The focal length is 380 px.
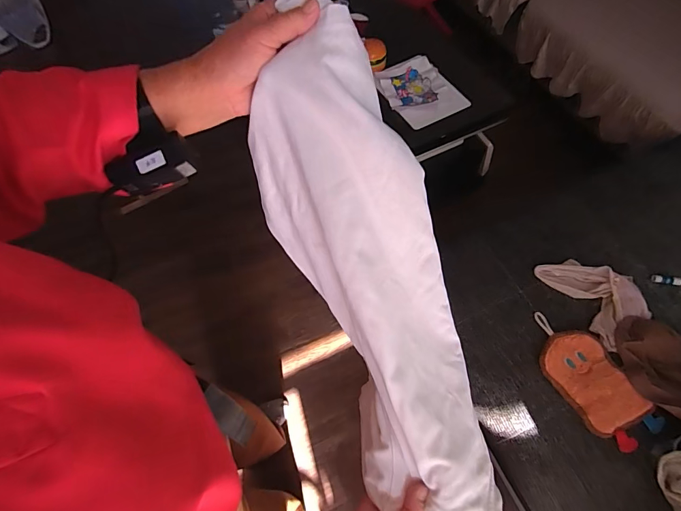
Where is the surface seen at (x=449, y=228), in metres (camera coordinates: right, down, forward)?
(0.287, -0.069, 0.992)

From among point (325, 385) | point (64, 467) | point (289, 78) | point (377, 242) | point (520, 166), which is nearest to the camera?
point (64, 467)

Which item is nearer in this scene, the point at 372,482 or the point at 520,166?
the point at 372,482

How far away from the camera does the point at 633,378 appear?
736 mm

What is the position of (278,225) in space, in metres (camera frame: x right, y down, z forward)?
(-0.068, -0.034, 0.440)

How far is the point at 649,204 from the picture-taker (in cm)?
93.7

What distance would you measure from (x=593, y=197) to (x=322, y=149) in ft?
2.98

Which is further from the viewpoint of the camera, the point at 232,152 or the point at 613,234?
the point at 232,152

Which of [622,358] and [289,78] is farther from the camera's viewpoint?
[622,358]

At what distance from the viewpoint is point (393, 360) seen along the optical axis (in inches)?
14.60

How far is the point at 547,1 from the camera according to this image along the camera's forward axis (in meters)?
1.53

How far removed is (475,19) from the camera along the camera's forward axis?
1787 millimetres

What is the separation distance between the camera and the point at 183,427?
0.878ft

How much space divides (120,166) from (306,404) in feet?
3.35

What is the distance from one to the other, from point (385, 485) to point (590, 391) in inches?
21.63

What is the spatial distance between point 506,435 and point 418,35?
173.9 cm

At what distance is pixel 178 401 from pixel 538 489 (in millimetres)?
739

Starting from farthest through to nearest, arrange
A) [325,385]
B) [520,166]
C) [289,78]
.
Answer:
[520,166], [325,385], [289,78]

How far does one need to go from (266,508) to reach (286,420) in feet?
1.32

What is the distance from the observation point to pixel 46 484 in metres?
0.18

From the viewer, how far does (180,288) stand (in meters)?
1.41

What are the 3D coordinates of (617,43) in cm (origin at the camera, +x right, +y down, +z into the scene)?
(98.9, -75.4, 133.8)

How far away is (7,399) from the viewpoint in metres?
0.18
